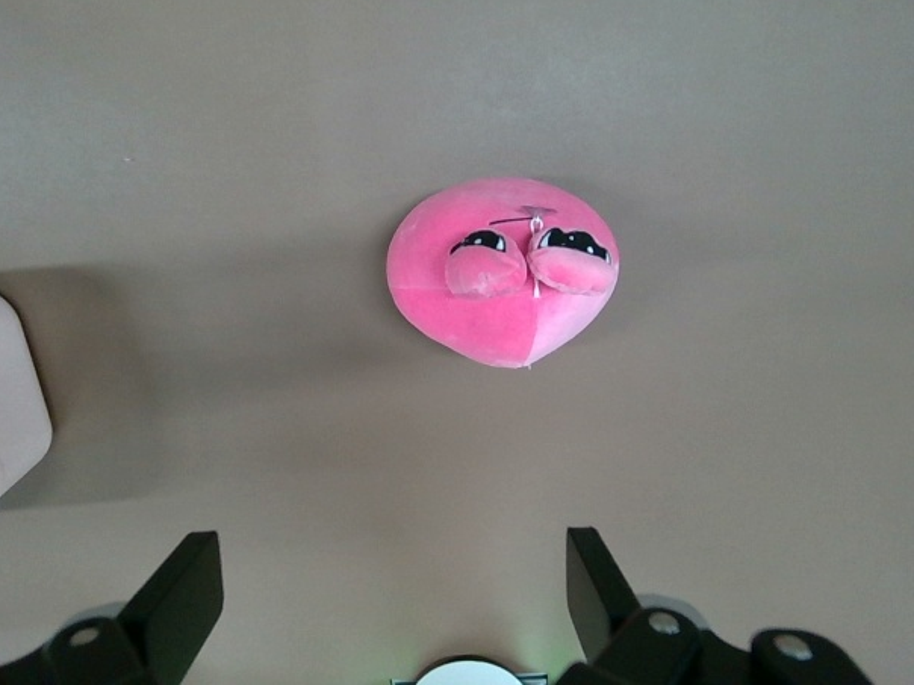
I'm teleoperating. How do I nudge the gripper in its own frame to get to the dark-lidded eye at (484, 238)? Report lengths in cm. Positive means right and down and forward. [4.6, -9.0, 22.9]
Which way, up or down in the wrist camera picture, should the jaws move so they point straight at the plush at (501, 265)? up
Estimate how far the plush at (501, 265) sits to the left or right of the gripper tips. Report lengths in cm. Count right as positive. 5.5
